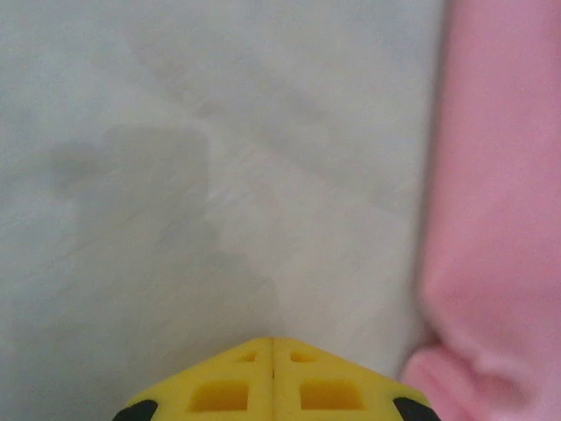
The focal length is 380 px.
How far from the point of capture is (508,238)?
0.373 feet

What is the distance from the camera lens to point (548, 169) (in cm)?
12.0

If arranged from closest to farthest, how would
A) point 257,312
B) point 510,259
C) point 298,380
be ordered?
point 298,380
point 257,312
point 510,259

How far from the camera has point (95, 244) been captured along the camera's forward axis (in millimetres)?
78

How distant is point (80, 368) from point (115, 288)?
0.061ft

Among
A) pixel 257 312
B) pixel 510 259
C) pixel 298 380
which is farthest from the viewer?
pixel 510 259

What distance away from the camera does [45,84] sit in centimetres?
7.3

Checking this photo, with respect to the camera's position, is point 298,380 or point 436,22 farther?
point 436,22

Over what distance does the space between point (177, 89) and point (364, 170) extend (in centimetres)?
4.9

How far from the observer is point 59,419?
78mm

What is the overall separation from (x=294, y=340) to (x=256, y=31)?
0.233 feet

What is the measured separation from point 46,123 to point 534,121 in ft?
0.43

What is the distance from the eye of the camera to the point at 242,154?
0.09 metres

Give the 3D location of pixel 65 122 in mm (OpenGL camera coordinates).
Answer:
(-43, 18, -74)

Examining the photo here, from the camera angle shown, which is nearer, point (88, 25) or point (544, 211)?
point (88, 25)

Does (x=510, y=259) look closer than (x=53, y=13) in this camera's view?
No

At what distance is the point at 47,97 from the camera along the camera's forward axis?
2.87 inches

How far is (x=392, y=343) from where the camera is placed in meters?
0.10

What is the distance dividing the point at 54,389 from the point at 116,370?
0.041ft

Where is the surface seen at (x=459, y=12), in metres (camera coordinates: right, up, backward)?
(0.049, 0.054, -0.104)

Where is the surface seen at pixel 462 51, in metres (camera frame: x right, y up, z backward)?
(0.050, 0.044, -0.106)

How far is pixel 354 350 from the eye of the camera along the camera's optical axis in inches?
3.98

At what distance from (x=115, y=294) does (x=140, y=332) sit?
1.0cm
